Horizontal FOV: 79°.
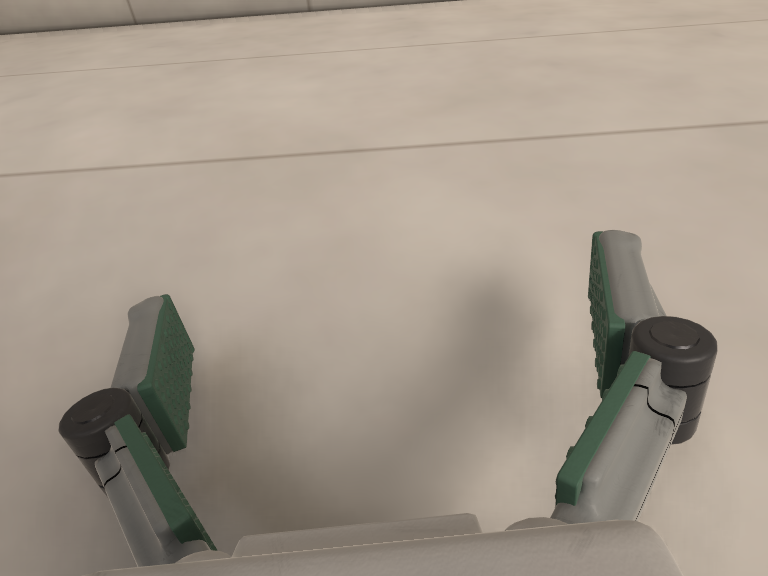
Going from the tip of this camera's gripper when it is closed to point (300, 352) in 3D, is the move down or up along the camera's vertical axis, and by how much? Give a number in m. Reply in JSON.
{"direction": "down", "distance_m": 0.023}

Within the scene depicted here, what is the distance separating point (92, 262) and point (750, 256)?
1.050 ft

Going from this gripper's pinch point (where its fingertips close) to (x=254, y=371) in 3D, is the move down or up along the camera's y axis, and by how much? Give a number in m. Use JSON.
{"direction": "down", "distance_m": 0.030}

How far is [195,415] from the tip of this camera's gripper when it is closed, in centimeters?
7.8

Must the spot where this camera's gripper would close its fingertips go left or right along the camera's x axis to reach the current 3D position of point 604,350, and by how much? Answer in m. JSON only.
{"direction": "right", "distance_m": 0.055}

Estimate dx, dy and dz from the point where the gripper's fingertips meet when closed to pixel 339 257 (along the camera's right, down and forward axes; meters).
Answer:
(-0.021, -0.017, 0.074)

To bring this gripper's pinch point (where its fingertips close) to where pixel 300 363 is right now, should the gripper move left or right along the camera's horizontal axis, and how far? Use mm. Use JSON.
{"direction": "left", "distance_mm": 31}

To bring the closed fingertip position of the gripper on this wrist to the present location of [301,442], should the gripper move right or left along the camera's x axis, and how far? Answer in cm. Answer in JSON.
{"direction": "left", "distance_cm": 2.6}

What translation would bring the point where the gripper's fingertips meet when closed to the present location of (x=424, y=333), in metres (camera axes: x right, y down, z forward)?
(0.018, 0.016, 0.029)

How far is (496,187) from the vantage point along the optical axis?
278 mm

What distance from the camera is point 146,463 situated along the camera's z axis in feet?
0.308

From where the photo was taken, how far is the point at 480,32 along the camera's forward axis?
596mm

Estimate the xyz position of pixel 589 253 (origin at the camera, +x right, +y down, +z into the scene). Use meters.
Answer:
(0.098, -0.016, 0.222)

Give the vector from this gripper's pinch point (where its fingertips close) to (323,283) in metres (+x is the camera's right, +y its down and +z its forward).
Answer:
(-0.027, -0.004, 0.058)

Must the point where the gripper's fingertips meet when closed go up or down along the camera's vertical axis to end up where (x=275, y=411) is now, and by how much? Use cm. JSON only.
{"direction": "down", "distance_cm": 4.1}

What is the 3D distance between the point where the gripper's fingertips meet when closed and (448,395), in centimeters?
4.3

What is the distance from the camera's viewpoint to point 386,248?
0.773 feet

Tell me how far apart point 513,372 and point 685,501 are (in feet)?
0.201

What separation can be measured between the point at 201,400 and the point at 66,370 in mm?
62

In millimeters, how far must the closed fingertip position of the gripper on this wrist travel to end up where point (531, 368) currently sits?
63
